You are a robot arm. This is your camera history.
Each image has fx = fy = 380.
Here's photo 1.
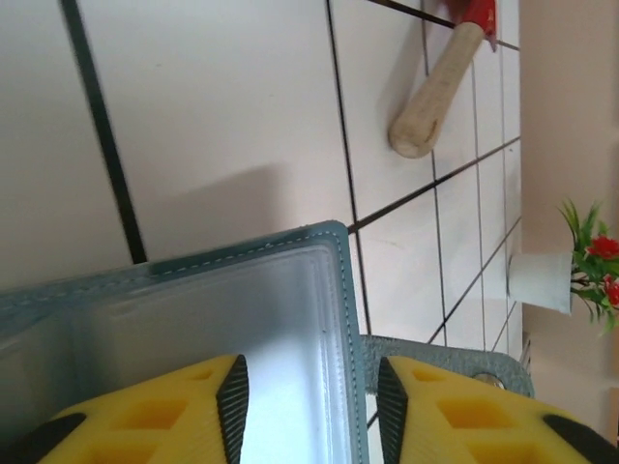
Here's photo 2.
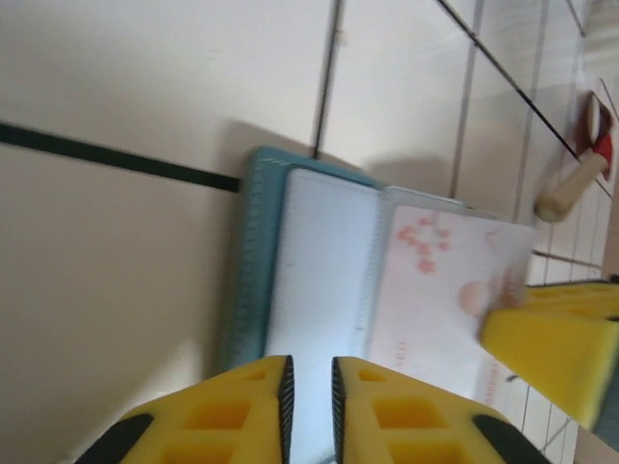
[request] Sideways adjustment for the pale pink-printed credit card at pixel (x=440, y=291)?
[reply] It comes to 1.8 in to the right.
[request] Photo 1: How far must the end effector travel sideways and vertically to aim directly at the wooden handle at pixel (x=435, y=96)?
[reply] 2.4 in to the right and 1.9 in up in the gripper's own frame.
